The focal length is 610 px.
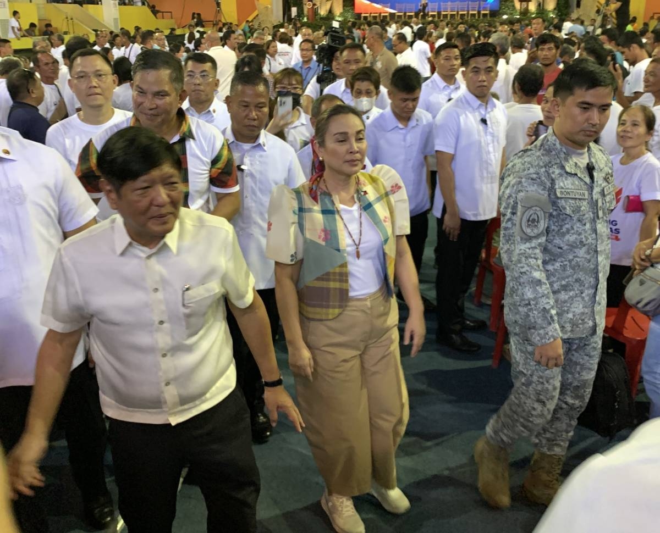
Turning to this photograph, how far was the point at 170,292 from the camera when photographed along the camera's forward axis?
5.22 ft

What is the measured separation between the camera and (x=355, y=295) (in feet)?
7.16

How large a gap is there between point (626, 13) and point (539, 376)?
16.3 m

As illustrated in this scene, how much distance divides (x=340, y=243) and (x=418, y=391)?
150cm

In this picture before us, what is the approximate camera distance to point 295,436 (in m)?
2.96

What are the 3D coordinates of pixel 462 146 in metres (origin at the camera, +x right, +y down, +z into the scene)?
(0.76, -0.69, 3.53)

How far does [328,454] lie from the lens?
229 cm

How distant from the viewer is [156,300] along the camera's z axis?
1582 mm

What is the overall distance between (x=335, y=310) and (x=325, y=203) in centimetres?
38

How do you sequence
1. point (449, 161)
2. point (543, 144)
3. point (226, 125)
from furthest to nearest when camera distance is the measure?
point (226, 125), point (449, 161), point (543, 144)

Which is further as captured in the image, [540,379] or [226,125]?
[226,125]

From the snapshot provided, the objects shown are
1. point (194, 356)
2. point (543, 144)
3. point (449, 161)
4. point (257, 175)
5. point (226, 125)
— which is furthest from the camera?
point (226, 125)

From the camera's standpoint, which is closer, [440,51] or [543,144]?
[543,144]

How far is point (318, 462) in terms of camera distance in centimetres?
234

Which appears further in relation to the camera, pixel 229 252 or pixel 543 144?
pixel 543 144

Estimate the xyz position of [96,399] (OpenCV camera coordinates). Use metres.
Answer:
(-0.86, 0.49, 2.24)

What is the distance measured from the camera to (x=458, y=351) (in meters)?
3.75

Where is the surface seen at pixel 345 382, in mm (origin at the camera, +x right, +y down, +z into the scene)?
(57, 419, 2209)

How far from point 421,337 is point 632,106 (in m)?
1.91

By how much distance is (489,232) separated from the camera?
13.5ft

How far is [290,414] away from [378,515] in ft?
2.69

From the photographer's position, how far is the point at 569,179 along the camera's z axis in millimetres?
2080

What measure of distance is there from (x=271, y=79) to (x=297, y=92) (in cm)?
196
